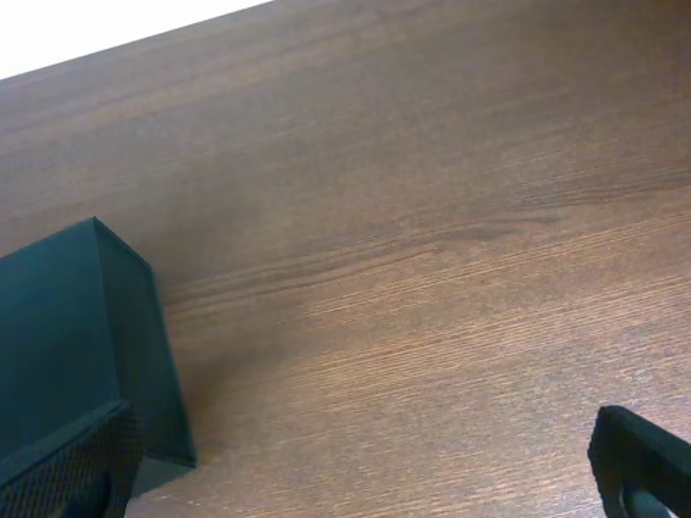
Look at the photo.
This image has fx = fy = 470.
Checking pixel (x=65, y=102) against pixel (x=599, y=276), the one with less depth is pixel (x=599, y=276).
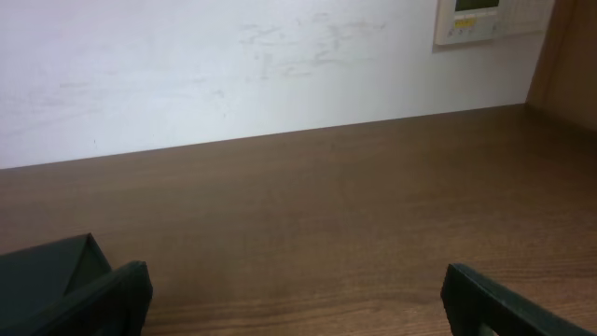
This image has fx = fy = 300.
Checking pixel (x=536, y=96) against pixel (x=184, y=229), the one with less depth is pixel (x=184, y=229).
